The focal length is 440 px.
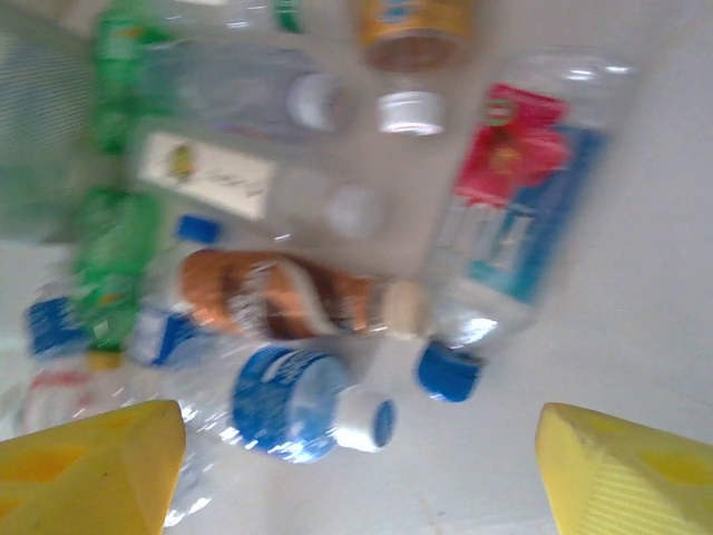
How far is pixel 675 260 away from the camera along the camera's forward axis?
0.19m

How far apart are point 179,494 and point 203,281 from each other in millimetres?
163

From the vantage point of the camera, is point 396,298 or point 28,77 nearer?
point 396,298

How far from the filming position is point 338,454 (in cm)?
28.9

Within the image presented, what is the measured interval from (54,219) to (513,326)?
0.41 metres

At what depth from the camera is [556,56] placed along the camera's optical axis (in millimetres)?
177

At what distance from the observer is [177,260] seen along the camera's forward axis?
1.059 ft

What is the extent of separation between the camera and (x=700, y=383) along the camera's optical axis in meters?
0.19

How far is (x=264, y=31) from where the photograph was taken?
282mm

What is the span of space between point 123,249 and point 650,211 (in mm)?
365

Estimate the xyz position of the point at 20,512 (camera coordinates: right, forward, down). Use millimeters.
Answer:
(-42, 55, 31)

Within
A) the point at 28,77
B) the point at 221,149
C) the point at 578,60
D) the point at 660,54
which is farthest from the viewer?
the point at 28,77

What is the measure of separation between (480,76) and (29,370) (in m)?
0.61

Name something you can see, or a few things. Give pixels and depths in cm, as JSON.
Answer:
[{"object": "blue-labelled bottle", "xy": [301, 404], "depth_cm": 23.7}]

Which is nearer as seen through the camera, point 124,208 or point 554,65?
point 554,65

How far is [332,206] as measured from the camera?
0.24m

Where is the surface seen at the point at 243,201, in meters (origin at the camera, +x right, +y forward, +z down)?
(-0.065, 0.257, -0.039)

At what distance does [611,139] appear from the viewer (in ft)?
0.67
